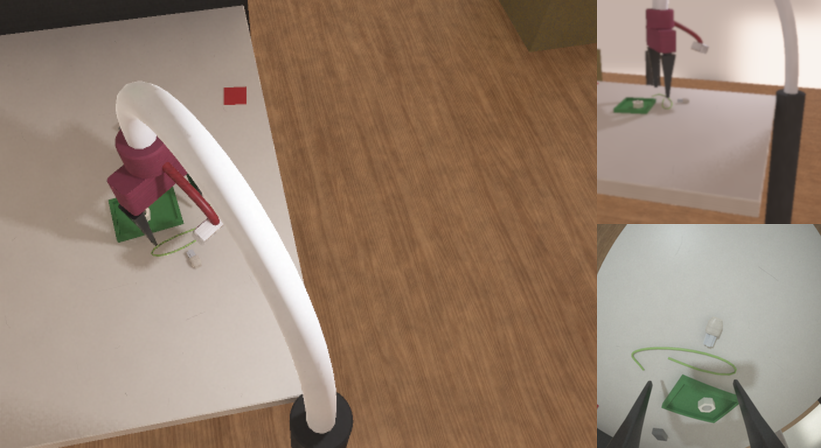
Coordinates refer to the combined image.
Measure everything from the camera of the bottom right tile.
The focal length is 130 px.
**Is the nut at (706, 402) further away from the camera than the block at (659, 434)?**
no

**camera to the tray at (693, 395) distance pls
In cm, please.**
18.7

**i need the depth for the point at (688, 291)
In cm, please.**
12.9

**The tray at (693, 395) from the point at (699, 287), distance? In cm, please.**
16.2

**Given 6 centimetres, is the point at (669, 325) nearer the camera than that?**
no

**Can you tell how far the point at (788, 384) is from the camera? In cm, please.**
21.0

